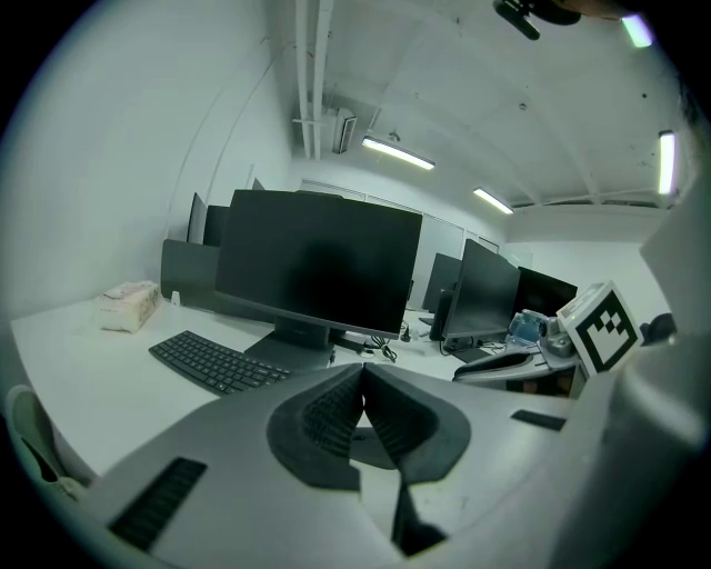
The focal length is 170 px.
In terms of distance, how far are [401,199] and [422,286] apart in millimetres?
1808

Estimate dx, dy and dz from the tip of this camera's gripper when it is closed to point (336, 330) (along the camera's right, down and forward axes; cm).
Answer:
(-9.5, 12.1, 47.9)

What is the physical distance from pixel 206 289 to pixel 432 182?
156.95 inches

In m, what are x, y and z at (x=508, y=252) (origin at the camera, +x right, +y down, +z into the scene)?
(3.950, -0.789, 3.584)

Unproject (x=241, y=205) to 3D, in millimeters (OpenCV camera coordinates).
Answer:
(-342, -224, 401)

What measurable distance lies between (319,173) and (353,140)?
3.302ft

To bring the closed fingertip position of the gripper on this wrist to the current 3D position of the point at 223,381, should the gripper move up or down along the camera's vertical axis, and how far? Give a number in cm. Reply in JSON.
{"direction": "down", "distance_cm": 13.7}

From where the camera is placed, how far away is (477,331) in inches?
22.32

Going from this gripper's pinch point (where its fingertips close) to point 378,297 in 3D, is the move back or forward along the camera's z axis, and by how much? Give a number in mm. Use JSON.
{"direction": "forward", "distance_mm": 291}

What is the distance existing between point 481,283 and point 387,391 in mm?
612

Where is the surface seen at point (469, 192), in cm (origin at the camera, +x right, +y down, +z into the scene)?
(258.3, -212.2, 328.0)

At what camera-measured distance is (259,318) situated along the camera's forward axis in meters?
0.573

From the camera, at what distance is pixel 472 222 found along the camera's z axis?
134.26 inches

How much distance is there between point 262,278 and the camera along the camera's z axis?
0.406m

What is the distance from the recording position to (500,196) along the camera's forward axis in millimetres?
3272

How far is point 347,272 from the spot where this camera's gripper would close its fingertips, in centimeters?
30.3

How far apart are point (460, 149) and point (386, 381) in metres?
3.920

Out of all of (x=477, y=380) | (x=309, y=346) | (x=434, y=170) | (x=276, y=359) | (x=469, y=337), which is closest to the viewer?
(x=477, y=380)

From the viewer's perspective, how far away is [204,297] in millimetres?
508

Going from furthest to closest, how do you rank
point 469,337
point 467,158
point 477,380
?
point 467,158
point 469,337
point 477,380

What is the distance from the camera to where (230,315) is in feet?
1.793

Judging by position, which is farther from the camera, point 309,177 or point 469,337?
point 309,177

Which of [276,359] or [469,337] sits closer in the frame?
[276,359]

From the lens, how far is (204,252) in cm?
48.9

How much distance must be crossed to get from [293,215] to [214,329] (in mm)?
438

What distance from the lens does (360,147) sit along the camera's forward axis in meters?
2.765

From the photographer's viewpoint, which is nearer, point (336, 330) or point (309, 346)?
point (309, 346)
